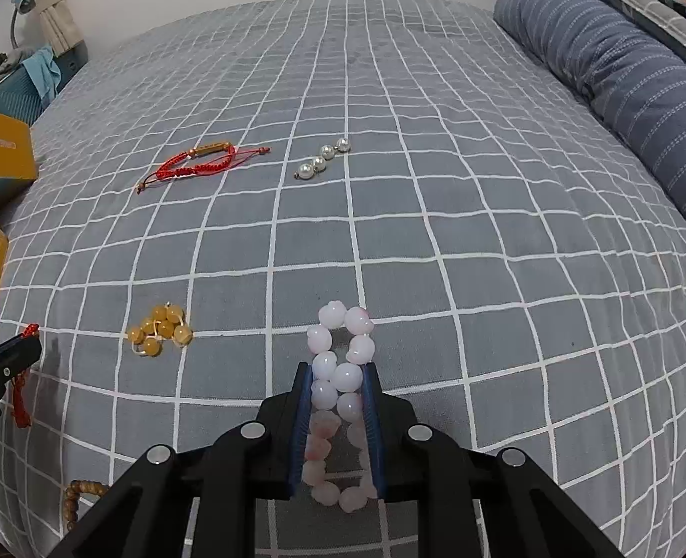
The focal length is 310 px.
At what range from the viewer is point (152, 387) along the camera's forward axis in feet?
0.445

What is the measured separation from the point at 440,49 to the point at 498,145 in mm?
397

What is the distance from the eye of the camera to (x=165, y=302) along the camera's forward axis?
16.0cm

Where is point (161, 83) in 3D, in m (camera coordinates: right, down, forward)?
(-0.344, -0.382, 0.427)

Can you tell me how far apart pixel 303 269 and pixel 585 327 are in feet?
0.591

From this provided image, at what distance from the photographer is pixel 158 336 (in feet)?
0.492

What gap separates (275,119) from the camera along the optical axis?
281mm

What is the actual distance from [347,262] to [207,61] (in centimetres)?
58.3

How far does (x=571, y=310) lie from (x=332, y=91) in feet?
1.108

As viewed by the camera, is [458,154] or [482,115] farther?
[482,115]

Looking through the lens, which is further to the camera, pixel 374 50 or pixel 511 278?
pixel 374 50

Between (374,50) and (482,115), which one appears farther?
(374,50)

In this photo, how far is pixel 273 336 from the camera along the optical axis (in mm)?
151

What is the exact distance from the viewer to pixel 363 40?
479 millimetres

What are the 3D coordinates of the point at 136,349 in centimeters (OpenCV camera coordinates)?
(-12.0, 3.9, 14.7)

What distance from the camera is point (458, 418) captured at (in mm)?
128

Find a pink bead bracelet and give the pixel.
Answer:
(339,367)

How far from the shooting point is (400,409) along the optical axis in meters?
0.083
